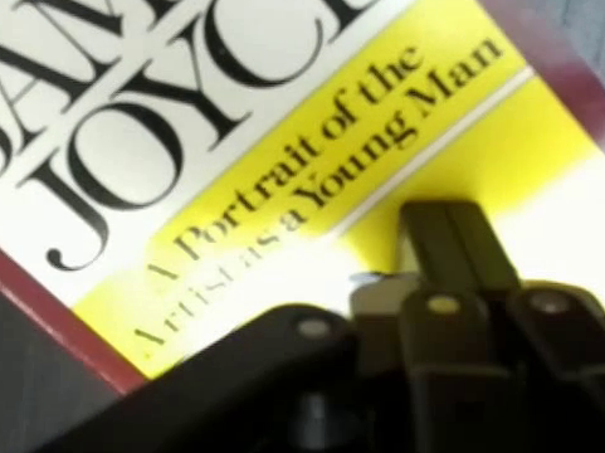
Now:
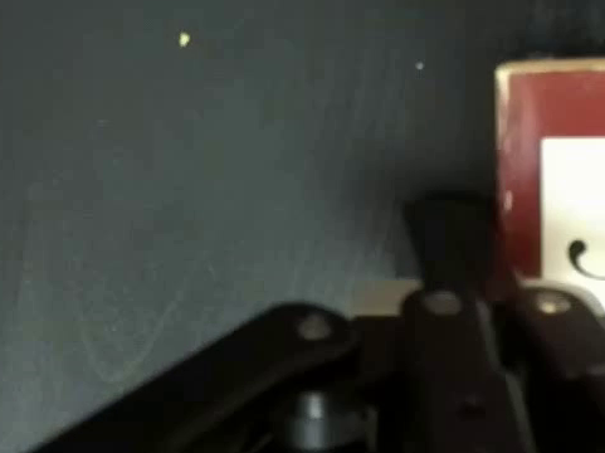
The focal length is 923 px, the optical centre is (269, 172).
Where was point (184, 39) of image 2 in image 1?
out of view
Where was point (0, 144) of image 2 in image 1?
out of view
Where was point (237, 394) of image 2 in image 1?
on the gripper
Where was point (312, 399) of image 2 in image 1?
on the gripper
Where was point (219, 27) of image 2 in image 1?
out of view
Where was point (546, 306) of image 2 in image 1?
on the gripper
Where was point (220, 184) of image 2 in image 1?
out of view
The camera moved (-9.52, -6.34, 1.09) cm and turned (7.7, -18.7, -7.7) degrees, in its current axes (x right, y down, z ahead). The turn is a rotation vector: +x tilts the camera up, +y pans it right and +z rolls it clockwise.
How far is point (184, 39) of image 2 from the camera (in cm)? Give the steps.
Same point in image 1: out of view, so can't triangulate
Depth ≈ 18.1 cm
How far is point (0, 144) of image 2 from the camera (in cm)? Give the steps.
Same point in image 1: out of view, so can't triangulate
Depth ≈ 19.7 cm
